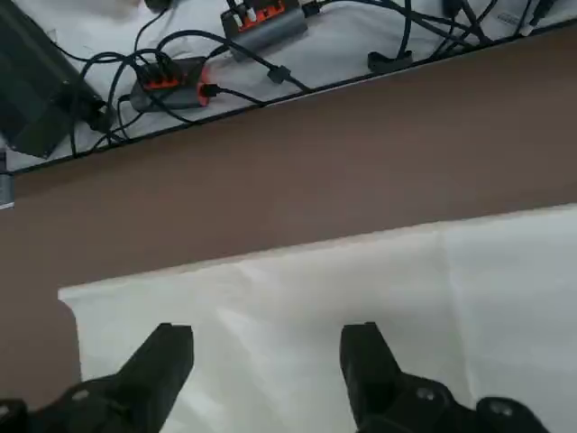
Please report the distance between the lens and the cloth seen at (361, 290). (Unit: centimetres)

36.6 centimetres

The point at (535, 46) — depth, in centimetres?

34.8 centimetres

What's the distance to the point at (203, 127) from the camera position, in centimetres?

43.5 centimetres

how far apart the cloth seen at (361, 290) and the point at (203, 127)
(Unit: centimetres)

27.3 centimetres

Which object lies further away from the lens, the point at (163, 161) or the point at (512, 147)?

The point at (163, 161)

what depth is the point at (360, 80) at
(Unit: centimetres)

39.4 centimetres

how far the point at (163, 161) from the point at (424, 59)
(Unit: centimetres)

33.1 centimetres

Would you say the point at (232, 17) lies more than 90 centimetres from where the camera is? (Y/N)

N

